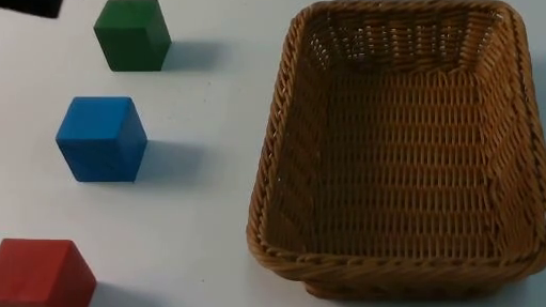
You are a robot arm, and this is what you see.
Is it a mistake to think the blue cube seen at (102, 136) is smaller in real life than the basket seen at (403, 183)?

no

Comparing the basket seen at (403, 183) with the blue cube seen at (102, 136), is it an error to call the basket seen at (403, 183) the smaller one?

yes

